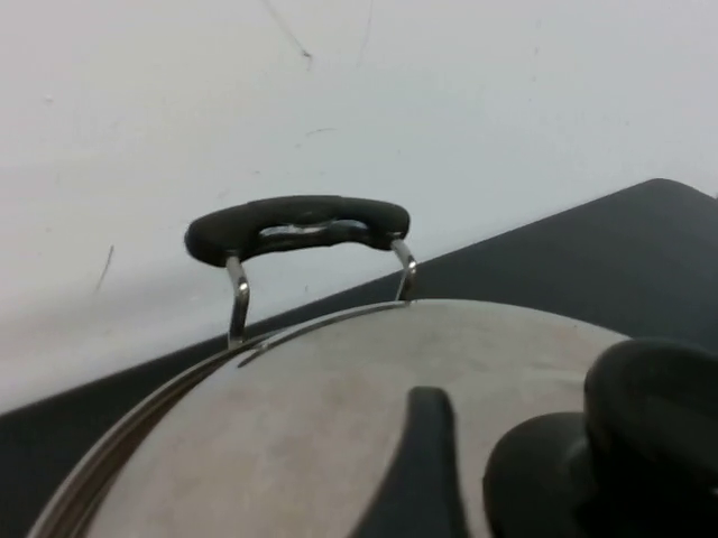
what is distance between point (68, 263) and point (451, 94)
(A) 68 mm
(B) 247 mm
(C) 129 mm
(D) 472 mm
(B)
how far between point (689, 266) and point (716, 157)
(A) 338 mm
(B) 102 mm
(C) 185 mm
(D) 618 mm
(C)
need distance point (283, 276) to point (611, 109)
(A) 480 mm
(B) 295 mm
(B)
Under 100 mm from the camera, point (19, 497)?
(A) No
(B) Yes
(A)
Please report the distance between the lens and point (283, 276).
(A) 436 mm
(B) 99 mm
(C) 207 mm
(A)
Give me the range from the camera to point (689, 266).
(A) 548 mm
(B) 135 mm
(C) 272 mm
(A)
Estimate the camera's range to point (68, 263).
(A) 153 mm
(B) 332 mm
(B)
